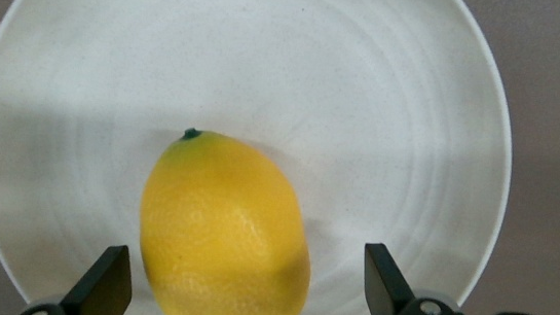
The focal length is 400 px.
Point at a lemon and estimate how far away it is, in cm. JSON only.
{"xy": [225, 238], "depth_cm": 14.0}
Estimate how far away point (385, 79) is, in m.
0.180
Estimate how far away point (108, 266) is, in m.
0.131
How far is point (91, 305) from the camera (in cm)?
11.8
